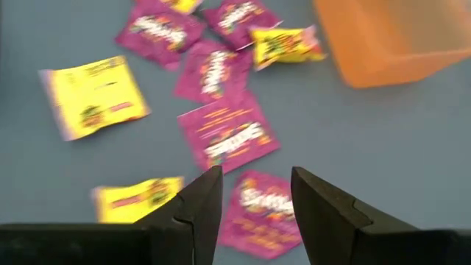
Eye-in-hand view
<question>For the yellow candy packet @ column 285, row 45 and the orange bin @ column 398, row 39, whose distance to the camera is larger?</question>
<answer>The orange bin</answer>
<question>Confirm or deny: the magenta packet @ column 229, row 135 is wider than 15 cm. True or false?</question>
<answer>False</answer>
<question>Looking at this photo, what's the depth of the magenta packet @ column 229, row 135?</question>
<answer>Around 24.2 cm</answer>
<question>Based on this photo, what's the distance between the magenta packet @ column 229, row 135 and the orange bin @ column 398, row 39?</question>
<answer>Around 26.6 cm</answer>
